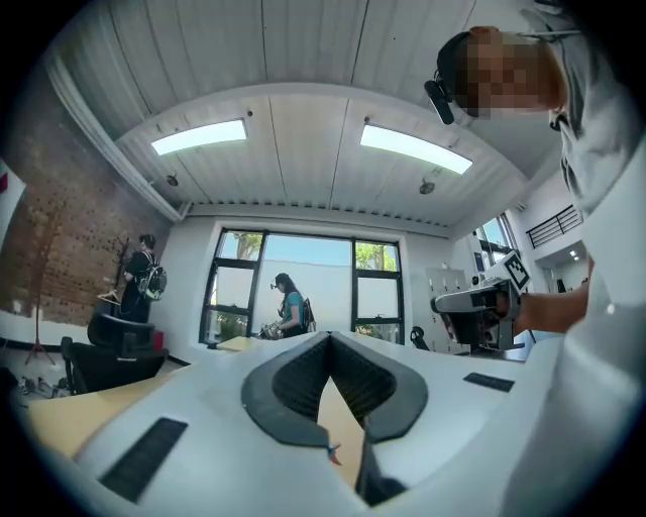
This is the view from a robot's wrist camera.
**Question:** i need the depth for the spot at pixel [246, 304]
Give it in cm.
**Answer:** 229.6 cm.

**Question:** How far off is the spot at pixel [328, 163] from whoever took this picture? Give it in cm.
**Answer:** 166.2 cm.

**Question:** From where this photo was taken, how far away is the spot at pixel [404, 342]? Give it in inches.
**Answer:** 91.6 in.

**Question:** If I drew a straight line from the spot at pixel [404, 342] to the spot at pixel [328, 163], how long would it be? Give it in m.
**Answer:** 3.049 m.

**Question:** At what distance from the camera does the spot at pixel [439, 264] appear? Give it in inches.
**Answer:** 104.1 in.

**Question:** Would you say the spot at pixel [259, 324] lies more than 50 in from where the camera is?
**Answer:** Yes.

